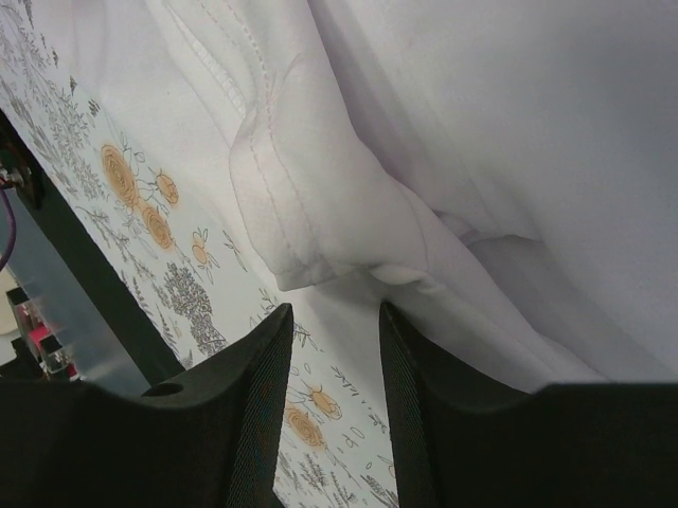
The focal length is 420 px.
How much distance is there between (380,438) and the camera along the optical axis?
192 millimetres

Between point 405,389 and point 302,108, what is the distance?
7.0cm

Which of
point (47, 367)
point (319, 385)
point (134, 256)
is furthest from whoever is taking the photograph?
point (47, 367)

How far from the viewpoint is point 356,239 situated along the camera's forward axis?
0.105 m

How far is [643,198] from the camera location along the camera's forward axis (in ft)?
0.286

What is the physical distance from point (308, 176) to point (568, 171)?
61 millimetres

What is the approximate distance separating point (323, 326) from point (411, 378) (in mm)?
100

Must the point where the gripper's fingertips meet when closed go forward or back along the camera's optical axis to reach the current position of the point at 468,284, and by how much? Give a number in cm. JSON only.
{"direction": "back", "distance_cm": 3.7}

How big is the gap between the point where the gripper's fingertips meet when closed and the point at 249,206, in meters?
0.054

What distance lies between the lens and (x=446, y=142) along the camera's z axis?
0.358 ft

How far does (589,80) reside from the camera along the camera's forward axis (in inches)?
3.31

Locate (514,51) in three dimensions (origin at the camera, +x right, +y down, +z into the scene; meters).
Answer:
(0.038, -0.045, 0.090)

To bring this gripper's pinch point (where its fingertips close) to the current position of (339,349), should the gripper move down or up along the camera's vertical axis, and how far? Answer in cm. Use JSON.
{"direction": "down", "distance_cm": 2.1}

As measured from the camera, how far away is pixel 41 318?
743 mm

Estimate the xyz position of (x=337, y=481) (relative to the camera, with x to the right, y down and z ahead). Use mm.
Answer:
(-1, 129, 240)

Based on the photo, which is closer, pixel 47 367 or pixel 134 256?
pixel 134 256

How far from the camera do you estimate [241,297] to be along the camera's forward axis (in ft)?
0.722

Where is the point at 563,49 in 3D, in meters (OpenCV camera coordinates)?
(0.046, -0.043, 0.084)

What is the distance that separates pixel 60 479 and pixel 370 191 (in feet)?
0.276

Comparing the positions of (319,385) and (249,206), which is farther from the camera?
(319,385)

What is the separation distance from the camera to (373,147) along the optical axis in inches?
4.87

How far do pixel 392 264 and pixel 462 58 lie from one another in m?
0.052

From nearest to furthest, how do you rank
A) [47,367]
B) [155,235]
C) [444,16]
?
[444,16] → [155,235] → [47,367]

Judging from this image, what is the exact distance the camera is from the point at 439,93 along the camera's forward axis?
0.344 ft

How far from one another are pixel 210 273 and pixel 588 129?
19.3 centimetres

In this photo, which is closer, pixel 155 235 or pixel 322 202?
pixel 322 202

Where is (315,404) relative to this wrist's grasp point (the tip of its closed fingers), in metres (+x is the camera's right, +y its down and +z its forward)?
(-0.011, 0.057, 0.069)
